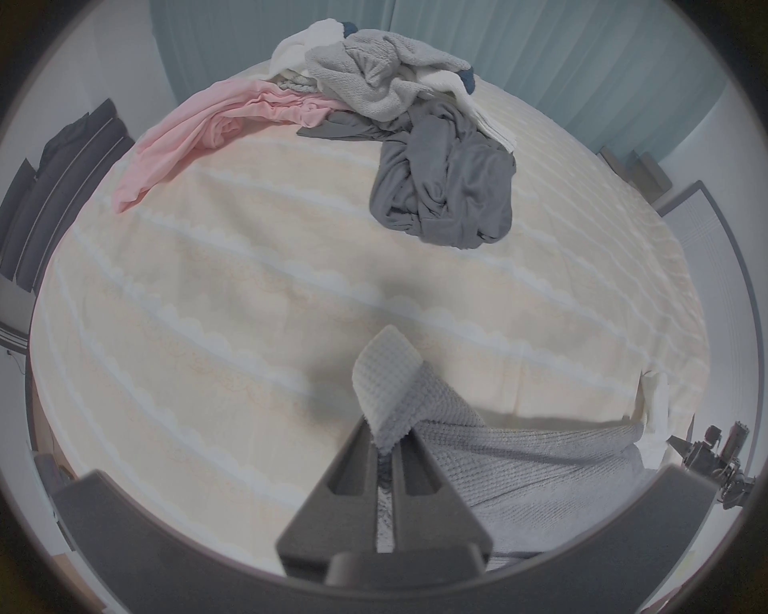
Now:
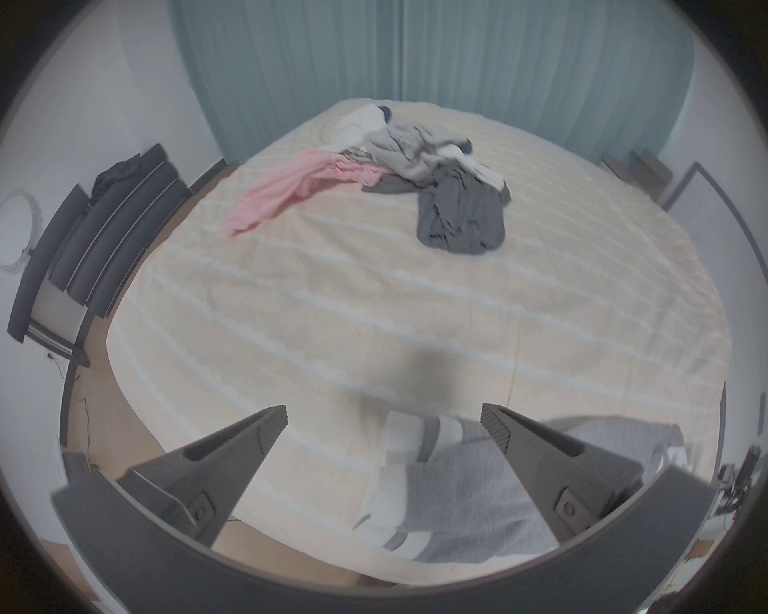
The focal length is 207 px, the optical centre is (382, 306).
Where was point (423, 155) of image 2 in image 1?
[395, 81]
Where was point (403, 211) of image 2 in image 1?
[354, 166]
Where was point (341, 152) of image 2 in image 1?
[271, 79]
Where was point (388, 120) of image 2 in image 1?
[348, 34]
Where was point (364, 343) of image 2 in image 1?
[255, 415]
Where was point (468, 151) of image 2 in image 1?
[468, 88]
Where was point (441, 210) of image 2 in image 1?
[415, 166]
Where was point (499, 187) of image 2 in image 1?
[509, 147]
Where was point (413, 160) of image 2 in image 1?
[379, 88]
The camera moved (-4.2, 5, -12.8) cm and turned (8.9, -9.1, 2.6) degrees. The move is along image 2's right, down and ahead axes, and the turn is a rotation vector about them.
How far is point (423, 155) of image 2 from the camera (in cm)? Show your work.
In image 1: (395, 81)
Lens distortion: too large to triangulate
Depth ≈ 30.8 cm
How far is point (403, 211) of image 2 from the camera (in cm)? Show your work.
In image 1: (354, 166)
Lens distortion: too large to triangulate
Depth ≈ 35.4 cm
